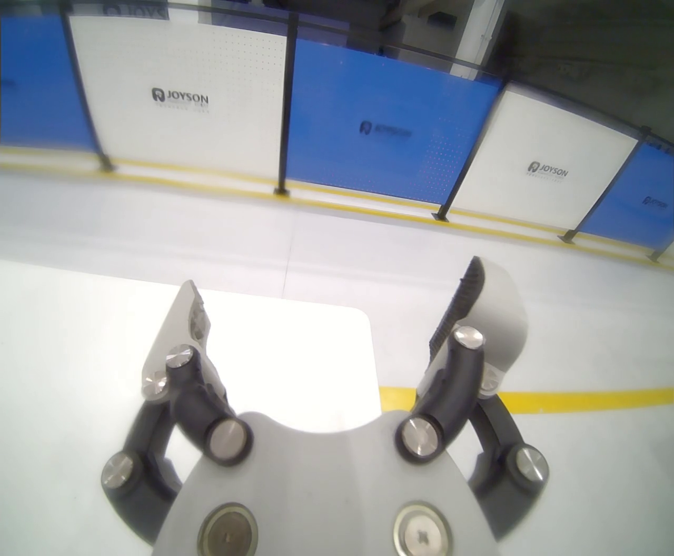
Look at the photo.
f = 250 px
Answer this for the image: point 253,136 closer to the camera than point 224,59? Return JSON.
Answer:
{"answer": false}
What's the camera's distance to point 578,463 (m)? Return JSON.
Answer:
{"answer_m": 0.94}
What's the depth to point 159,239 (m)? Return JSON.
Answer:
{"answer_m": 1.47}
Determine whether point 184,224 is located at a distance greater than 4 m from the camera. Return JSON.
Answer:
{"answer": false}
What's the depth to point 384,122 (m)? Return JSON.
Answer:
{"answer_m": 1.83}
what's the real distance point 253,136 to point 224,59
I need it in m. Return JSON.
Answer:
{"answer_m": 0.48}
Taking depth into account, what's the distance between point 578,463 and point 159,239 (m)? Return JSON.
Answer:
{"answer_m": 2.33}
How far does the camera sit from point 323,199 (m)? Return JSON.
Answer:
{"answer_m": 2.08}
